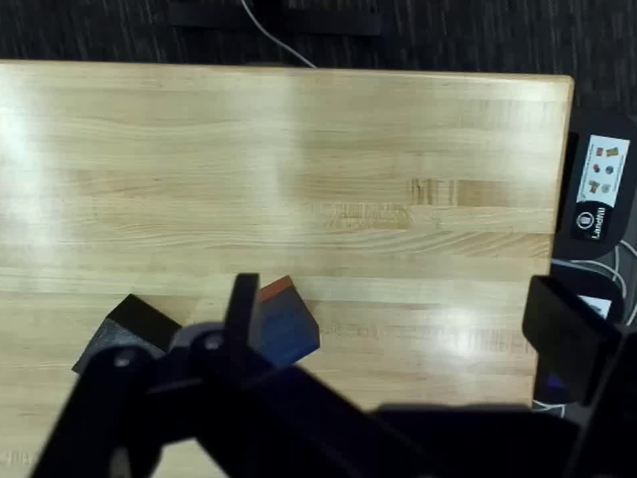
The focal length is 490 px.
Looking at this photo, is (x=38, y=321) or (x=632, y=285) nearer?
(x=38, y=321)

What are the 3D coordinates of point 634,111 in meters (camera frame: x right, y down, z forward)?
(0.861, -0.347, 1.354)

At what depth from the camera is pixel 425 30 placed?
4.291 feet

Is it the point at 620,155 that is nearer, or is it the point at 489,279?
the point at 489,279

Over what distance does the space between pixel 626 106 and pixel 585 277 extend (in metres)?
0.48

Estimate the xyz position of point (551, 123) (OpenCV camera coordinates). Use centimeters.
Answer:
(23.0, -11.4, 48.9)

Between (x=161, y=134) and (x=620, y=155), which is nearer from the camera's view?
(x=161, y=134)

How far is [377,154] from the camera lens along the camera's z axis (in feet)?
1.62

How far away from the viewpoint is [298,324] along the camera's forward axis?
417 millimetres

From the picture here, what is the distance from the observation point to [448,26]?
4.285 ft

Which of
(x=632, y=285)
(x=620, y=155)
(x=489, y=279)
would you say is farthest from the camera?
(x=632, y=285)

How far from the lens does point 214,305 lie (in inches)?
20.65

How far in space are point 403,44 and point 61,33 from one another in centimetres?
94.0

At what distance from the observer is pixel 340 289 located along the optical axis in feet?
1.72

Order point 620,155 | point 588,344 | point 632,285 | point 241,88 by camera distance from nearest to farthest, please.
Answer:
point 588,344 → point 241,88 → point 620,155 → point 632,285

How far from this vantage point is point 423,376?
54.5 centimetres

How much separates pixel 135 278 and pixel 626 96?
139.0cm

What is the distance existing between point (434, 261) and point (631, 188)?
886 mm

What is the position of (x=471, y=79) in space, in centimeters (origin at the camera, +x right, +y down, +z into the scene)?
(14.9, -15.6, 47.9)

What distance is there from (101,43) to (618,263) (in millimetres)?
1581

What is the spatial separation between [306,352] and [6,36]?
141.4 cm

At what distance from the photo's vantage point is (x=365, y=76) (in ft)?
1.56

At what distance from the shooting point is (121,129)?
484mm
